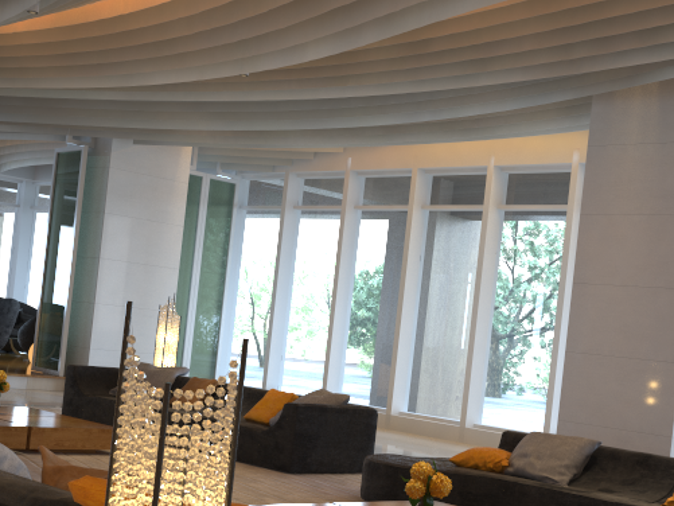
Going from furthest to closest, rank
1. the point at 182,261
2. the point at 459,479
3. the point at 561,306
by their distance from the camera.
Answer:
the point at 182,261 → the point at 561,306 → the point at 459,479

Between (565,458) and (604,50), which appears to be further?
(604,50)

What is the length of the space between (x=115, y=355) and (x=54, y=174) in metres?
2.81

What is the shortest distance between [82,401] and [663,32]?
267 inches

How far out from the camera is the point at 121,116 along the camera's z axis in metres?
15.8

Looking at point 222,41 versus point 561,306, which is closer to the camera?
point 222,41

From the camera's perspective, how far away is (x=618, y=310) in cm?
1022

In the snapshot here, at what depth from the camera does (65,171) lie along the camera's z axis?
698 inches

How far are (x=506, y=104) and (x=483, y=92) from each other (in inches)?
13.1

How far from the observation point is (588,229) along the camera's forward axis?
1060cm

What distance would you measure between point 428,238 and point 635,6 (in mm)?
7595

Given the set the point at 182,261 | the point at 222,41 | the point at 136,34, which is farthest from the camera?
the point at 182,261

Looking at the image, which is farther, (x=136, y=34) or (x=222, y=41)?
(x=136, y=34)

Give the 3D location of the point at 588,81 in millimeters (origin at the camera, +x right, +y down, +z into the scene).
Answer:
(2182, -1500, 10347)

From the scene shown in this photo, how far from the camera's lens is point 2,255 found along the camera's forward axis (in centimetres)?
2441

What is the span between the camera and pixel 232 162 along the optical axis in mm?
18590

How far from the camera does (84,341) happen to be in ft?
56.2

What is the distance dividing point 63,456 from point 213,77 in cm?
417

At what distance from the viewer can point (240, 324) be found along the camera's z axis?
62.3 ft

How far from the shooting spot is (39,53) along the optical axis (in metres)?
13.3

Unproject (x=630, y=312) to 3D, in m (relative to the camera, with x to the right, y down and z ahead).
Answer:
(2.53, 0.51, 10.11)

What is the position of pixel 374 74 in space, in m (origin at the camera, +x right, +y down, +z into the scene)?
(0.37, -1.69, 11.59)

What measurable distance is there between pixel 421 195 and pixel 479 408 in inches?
120
